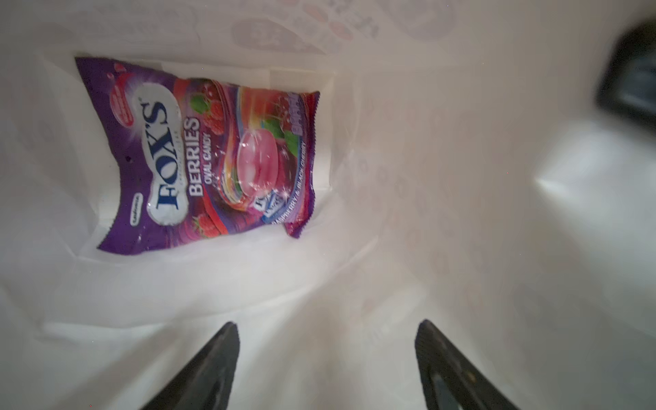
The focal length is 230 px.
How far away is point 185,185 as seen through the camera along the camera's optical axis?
5.78 inches

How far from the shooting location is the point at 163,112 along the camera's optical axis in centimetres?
13.6

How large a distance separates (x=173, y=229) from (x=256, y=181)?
6.0cm

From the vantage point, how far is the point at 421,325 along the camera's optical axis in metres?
0.091

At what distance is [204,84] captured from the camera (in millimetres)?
140

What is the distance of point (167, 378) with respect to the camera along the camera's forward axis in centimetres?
11.0

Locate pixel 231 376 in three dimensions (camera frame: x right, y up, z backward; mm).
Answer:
(-36, -63, -88)

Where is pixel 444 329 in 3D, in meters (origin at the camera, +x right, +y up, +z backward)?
(0.067, -0.069, -0.130)

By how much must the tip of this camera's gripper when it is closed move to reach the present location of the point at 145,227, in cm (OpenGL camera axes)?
(-11.3, 3.5, -5.0)

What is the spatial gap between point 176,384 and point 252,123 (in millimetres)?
130

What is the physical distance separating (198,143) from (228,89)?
3.7cm

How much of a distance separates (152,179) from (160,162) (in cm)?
1.1

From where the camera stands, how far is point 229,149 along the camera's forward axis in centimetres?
15.0

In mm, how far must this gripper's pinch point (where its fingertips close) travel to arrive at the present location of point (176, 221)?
118

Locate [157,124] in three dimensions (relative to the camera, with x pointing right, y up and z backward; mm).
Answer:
(-100, 42, -136)

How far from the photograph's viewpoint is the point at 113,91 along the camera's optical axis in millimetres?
126

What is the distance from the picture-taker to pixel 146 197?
14.3cm

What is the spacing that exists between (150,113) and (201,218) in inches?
2.54

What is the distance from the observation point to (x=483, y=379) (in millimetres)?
65

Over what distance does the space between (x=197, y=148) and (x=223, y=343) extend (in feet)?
0.358
